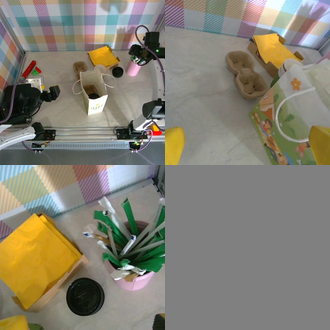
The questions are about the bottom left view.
- I need the approach-axis distance from the fingertips to the loose black lid at pixel <85, 296>. (in m) Use a full sentence.
- The axial distance from the jaws to the loose black lid at pixel <85, 296> is 0.249m.
- Determine the left-right offset of the loose black lid at pixel <85, 296> from the fingertips. (in m) Use a full sentence.
- The left/right gap between the gripper fingers and the loose black lid at pixel <85, 296> measures 0.010m left.
